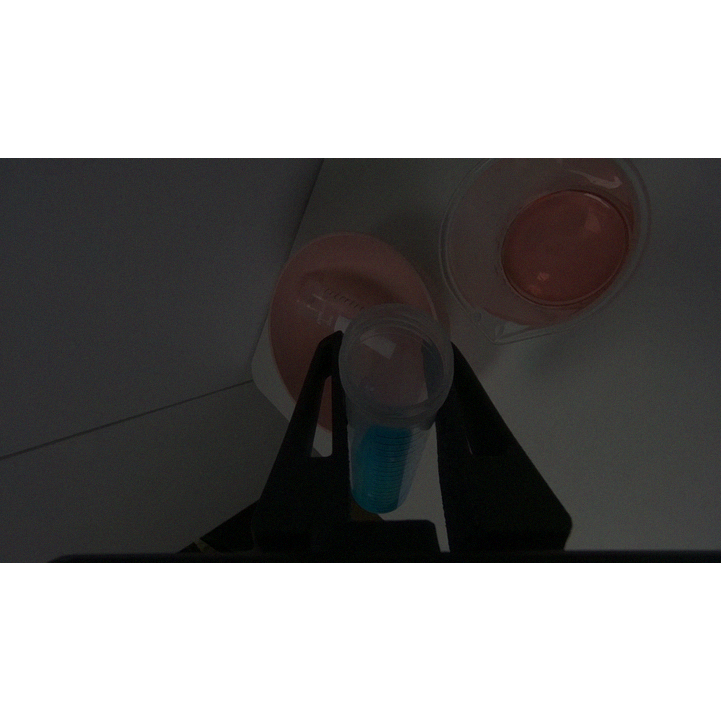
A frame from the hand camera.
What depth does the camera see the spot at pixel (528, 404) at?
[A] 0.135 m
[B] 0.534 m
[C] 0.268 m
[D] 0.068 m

C

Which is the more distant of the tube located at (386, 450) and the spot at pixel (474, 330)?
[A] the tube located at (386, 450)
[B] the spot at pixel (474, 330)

B

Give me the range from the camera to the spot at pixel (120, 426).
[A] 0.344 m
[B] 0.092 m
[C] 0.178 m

A

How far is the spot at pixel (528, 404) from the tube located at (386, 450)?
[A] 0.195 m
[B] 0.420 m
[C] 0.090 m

A

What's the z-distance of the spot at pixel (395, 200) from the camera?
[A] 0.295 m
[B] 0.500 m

A

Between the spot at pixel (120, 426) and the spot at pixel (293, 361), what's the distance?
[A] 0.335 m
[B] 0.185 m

B

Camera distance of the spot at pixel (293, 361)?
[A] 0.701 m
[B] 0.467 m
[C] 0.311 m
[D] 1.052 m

C

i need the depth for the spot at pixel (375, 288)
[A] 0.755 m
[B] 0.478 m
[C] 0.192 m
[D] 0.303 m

D

